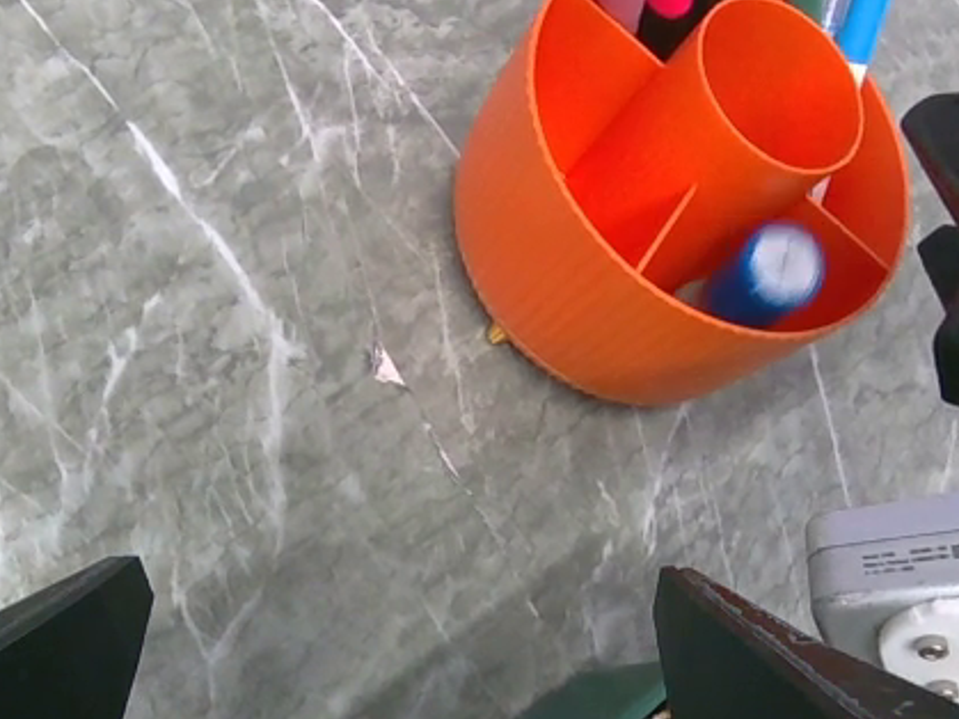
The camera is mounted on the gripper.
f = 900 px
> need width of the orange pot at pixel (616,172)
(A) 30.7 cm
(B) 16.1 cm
(B) 16.1 cm
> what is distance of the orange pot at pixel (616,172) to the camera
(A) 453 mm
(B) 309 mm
(B) 309 mm
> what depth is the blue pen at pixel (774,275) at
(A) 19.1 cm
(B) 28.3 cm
(B) 28.3 cm
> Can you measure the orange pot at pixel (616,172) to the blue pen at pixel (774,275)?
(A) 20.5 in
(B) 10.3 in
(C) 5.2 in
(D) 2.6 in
(D) 2.6 in
